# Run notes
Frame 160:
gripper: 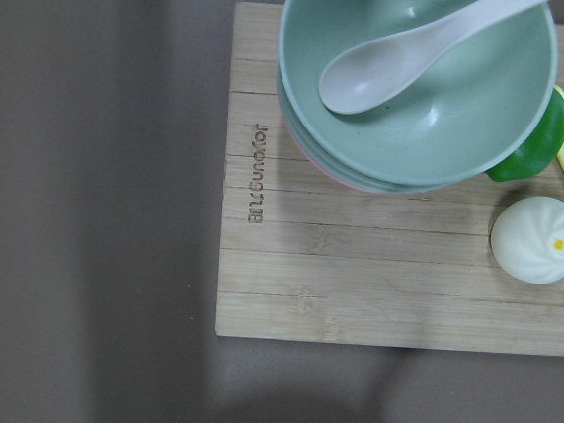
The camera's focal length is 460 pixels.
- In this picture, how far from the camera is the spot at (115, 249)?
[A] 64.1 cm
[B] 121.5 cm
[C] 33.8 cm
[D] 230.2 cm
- [C] 33.8 cm
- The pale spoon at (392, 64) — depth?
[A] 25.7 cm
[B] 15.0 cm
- [A] 25.7 cm
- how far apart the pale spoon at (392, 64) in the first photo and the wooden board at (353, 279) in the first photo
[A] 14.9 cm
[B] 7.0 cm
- [A] 14.9 cm
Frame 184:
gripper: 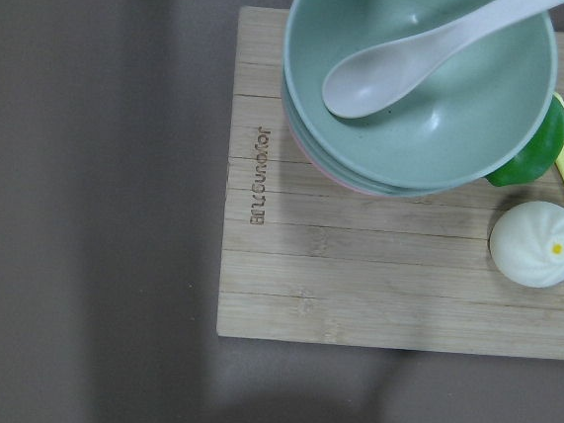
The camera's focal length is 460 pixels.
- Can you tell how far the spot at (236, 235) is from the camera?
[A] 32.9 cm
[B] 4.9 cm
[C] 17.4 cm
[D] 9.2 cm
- [A] 32.9 cm
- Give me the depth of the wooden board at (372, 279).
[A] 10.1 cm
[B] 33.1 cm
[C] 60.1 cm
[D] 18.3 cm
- [B] 33.1 cm
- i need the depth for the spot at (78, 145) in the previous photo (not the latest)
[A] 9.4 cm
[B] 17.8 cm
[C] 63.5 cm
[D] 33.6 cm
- [D] 33.6 cm
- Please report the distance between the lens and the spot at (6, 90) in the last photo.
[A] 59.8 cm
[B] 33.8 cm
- [B] 33.8 cm
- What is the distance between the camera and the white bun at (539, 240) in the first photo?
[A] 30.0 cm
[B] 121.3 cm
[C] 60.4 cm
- [A] 30.0 cm
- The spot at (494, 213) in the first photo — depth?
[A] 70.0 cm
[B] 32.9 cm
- [B] 32.9 cm
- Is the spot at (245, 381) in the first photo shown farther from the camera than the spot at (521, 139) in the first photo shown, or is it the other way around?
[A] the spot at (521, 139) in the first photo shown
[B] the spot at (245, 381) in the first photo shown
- [B] the spot at (245, 381) in the first photo shown
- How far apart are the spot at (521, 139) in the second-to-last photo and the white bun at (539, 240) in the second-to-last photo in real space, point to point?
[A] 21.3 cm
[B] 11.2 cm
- [B] 11.2 cm
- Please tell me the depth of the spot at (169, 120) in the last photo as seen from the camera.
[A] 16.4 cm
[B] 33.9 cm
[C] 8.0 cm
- [B] 33.9 cm
